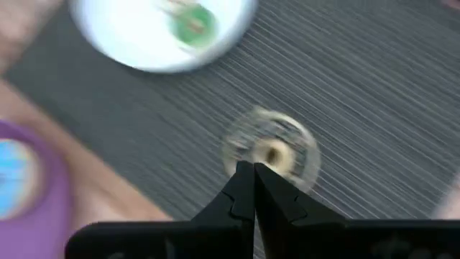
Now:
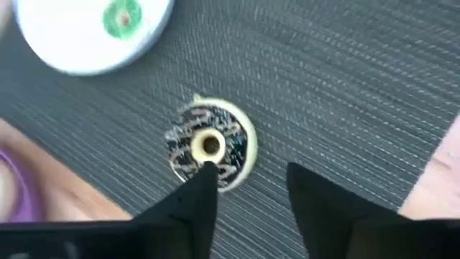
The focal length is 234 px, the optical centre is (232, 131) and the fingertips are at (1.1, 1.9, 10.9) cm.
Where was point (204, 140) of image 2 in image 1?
[270, 150]
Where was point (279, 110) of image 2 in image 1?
[331, 131]
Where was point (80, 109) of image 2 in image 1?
[130, 107]
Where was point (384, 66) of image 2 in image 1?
[418, 104]
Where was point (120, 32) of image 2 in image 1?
[191, 38]
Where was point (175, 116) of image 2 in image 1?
[236, 125]
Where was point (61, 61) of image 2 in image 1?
[126, 54]
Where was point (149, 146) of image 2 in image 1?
[202, 151]
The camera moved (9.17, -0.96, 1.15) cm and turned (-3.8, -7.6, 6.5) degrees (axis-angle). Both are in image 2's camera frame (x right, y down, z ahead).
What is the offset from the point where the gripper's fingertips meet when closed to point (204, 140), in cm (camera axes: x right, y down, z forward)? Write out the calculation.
Match in image 1: (270, 150)
Lens distortion: small
Corrected for the turn = (270, 150) rotated by (3.8, 7.6, -6.5) degrees = (304, 128)
Parallax in x = 304 - 204 = 100 px
Pixels from centre = 304 - 232 = 72 px
Depth = (focal length * move right - pixels from centre * move ahead) / parallax = (234 * 9.17 - 72 * 1.15) / 100 = (2145.78 - 82.8) / 100 = 2062.98 / 100 = 20.6 cm
Right of the camera = (x - centre x) * depth / focal length = (204 - 232) * 20.6 / 234 = -2.5 cm
Down from the camera = (y - centre y) * depth / focal length = (140 - 131) * 20.6 / 234 = 0.8 cm
From the fingertips = (right, down, depth) - fingertips = (-2.5, 0.8, 20.6) - (1.1, 1.9, 10.9) = (-3.6, -1.1, 9.7) cm
Between the fingers? no
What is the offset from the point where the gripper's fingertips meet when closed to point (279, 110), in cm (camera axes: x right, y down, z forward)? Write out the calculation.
Match in image 1: (331, 131)
Lens distortion: small
Corrected for the turn = (331, 131) rotated by (3.8, 7.6, -6.5) degrees = (369, 101)
Parallax in x = 369 - 279 = 90 px
Pixels from centre = 369 - 232 = 137 px
Depth = (focal length * move right - pixels from centre * move ahead) / parallax = (234 * 9.17 - 137 * 1.15) / 90 = (2145.78 - 157.55) / 90 = 1988.23 / 90 = 22.1 cm
Right of the camera = (x - centre x) * depth / focal length = (279 - 232) * 22.1 / 234 = 4.4 cm
Down from the camera = (y - centre y) * depth / focal length = (110 - 131) * 22.1 / 234 = -2.0 cm
From the fingertips = (right, down, depth) - fingertips = (4.4, -2.0, 22.1) - (1.1, 1.9, 10.9) = (3.3, -3.9, 11.2) cm
Between the fingers? no
